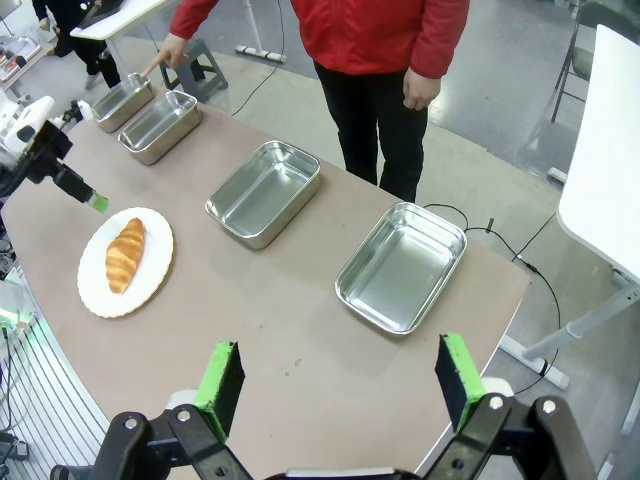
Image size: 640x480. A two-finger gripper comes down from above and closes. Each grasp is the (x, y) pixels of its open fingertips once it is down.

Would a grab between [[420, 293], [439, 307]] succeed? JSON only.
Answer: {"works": true}

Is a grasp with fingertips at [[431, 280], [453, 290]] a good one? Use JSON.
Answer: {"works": true}

